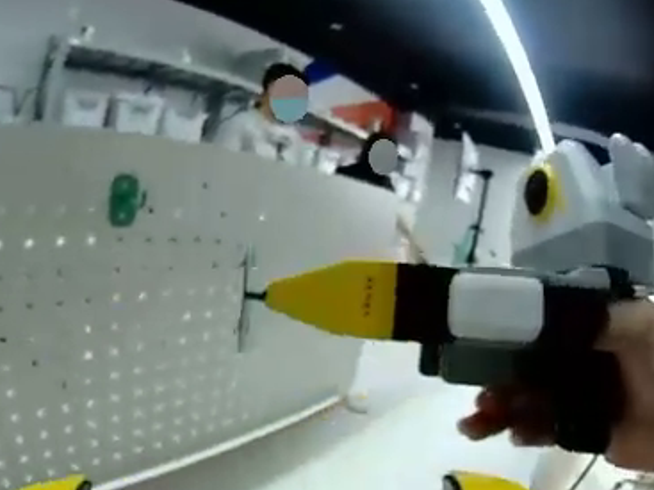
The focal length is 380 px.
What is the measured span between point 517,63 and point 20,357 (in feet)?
11.569

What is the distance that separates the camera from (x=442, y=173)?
5.440 m

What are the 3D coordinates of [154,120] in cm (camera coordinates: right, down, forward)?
(-99.4, -78.5, 202.9)

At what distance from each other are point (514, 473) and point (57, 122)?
234.1 cm

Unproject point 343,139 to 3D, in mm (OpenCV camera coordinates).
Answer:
(197, -1144, 4035)

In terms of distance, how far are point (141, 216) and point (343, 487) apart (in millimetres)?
402

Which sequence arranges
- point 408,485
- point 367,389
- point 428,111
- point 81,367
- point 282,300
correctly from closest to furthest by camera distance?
1. point 282,300
2. point 81,367
3. point 408,485
4. point 367,389
5. point 428,111

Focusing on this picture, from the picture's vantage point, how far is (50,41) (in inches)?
72.53

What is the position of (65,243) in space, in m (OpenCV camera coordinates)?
(-0.196, -0.008, 0.239)

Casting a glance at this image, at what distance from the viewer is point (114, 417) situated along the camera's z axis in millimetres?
301

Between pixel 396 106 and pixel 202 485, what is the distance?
5041 millimetres

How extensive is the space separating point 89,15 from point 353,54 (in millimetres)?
2533

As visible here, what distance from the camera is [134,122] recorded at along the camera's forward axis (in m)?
1.950

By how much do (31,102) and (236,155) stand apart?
2566 mm

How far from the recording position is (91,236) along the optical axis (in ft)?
0.844

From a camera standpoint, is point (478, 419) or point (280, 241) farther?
point (280, 241)

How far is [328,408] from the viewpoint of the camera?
0.603 meters

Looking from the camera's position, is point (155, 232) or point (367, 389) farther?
point (367, 389)

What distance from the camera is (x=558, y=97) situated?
3583 mm

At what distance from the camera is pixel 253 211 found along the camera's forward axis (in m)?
0.386

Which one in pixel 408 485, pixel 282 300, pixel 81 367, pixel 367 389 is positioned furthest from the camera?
pixel 367 389

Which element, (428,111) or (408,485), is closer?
(408,485)

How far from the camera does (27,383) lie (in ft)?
0.740
